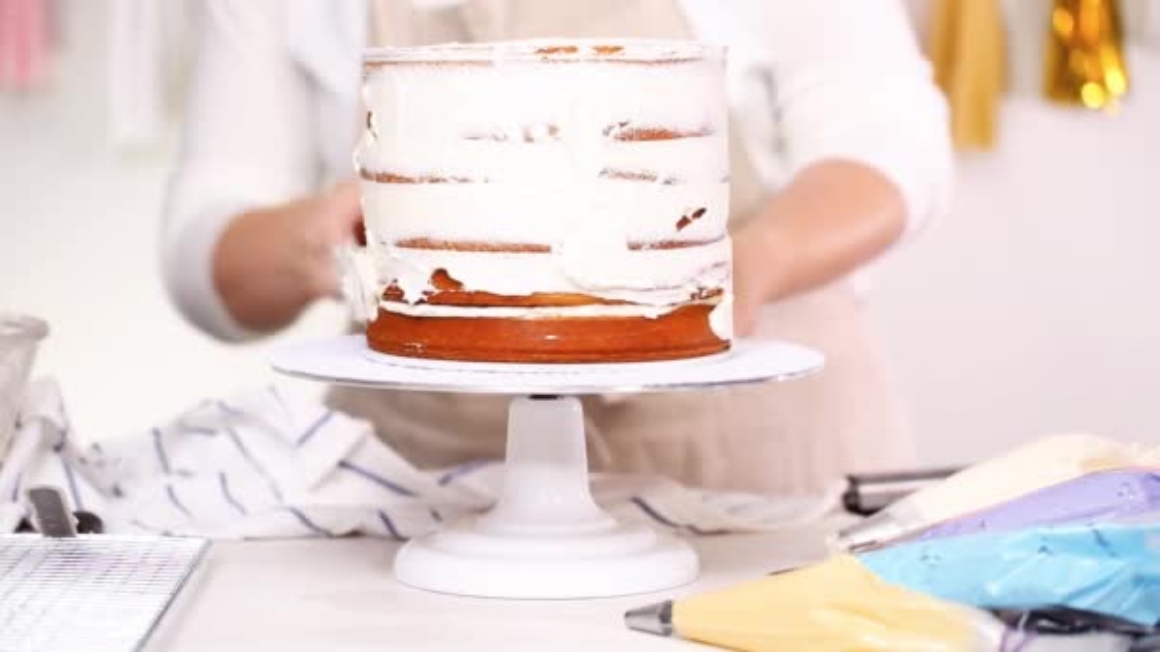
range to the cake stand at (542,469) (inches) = 66
